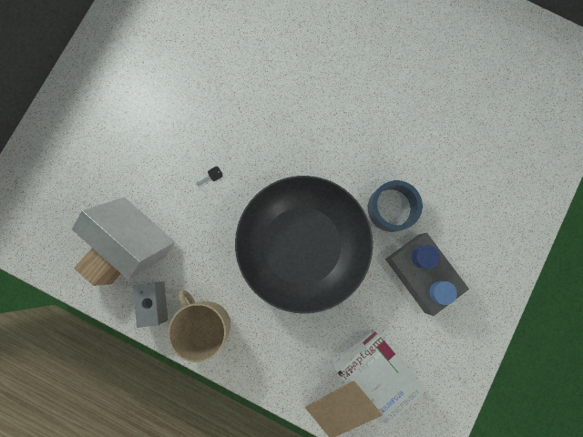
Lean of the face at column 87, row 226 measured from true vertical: 62°
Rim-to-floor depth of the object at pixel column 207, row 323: 95 millimeters
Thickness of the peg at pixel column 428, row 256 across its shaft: 42 millimeters
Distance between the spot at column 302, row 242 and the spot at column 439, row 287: 262 millimeters
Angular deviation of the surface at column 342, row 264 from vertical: 56°
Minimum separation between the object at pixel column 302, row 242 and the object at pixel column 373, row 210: 25 millimeters
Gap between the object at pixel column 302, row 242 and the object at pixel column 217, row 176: 100 millimeters
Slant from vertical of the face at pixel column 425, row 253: 90°
